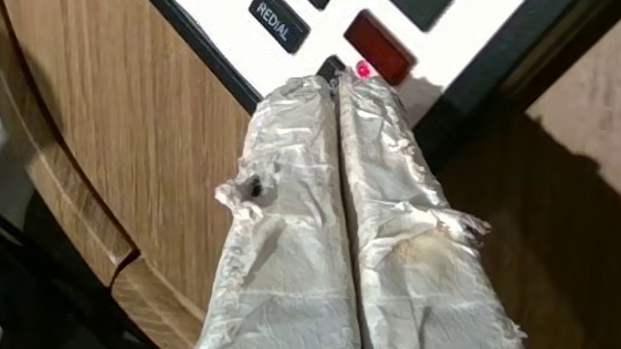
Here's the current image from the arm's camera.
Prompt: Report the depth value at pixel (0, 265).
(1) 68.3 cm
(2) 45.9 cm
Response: 2

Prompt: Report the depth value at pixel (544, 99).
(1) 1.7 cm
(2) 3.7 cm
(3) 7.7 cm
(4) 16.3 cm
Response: 4

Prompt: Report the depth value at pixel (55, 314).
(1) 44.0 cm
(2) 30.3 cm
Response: 1

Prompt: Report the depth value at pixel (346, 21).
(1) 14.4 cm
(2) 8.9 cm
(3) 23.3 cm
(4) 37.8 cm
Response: 1

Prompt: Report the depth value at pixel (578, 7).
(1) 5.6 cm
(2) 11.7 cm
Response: 2

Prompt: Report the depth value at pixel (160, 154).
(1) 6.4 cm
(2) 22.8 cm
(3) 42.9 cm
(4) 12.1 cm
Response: 2

